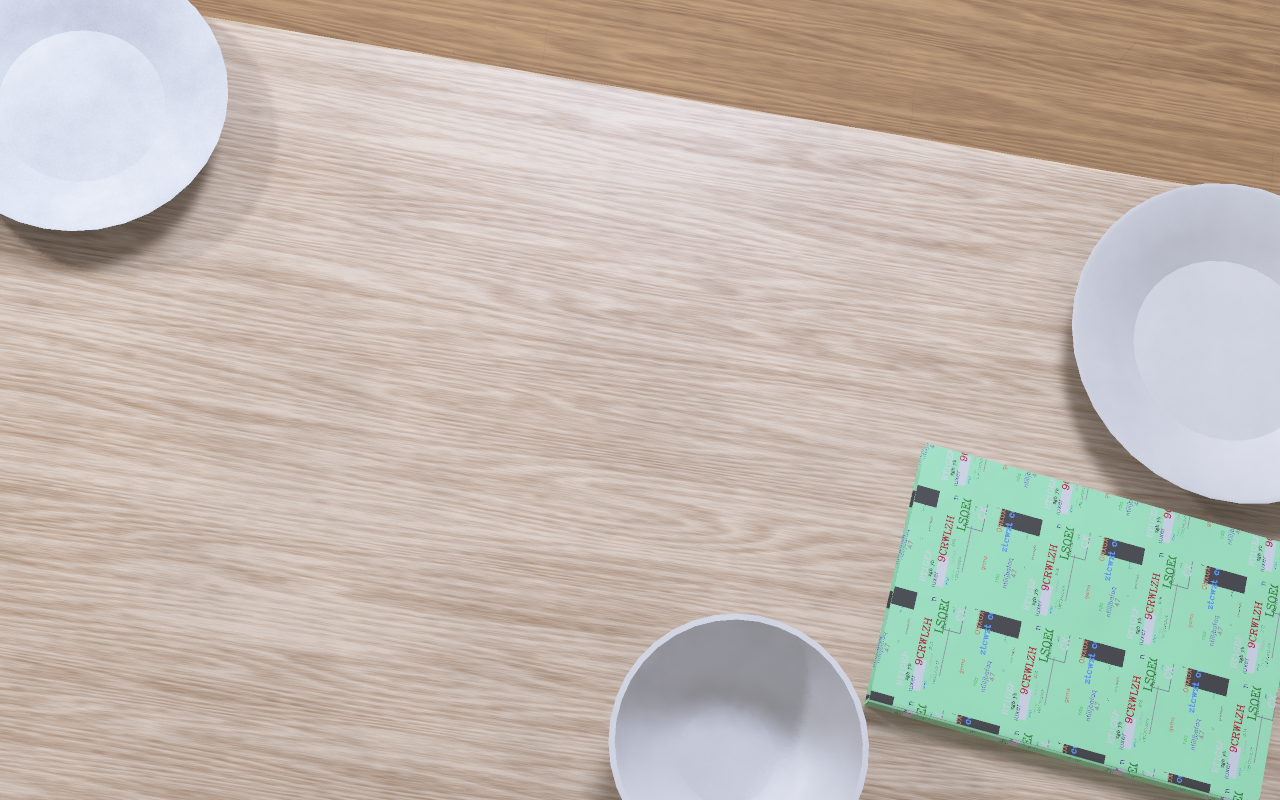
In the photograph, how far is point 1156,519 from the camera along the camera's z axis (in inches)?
47.51

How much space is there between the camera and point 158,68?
1225mm

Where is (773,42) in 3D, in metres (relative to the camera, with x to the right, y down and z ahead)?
(0.116, -0.310, 1.987)

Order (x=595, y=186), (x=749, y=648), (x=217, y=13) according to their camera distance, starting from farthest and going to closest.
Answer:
1. (x=217, y=13)
2. (x=595, y=186)
3. (x=749, y=648)

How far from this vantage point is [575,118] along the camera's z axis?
1249 millimetres

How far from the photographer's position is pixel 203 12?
193.5 cm

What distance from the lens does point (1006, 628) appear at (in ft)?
3.873

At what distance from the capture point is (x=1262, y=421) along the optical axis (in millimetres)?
1239

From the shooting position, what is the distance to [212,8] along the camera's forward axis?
1.937 m

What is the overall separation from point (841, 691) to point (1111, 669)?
15.1cm

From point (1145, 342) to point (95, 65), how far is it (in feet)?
1.917

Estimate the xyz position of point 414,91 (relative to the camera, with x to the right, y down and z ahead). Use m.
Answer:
(-0.122, -0.167, 1.243)

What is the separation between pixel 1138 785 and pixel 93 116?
64.8 centimetres

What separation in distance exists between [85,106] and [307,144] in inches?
4.65

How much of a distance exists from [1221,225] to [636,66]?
79.8 cm

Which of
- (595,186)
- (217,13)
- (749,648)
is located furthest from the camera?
(217,13)

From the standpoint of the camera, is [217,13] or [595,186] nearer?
[595,186]

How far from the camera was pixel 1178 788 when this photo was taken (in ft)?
3.841

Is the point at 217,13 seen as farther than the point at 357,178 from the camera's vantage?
Yes

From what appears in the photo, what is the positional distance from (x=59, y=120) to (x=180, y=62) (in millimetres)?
70

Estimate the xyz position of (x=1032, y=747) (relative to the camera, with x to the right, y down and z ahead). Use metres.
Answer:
(0.200, 0.177, 1.167)

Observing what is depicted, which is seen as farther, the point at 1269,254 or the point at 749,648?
the point at 1269,254

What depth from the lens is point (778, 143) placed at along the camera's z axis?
1259 mm
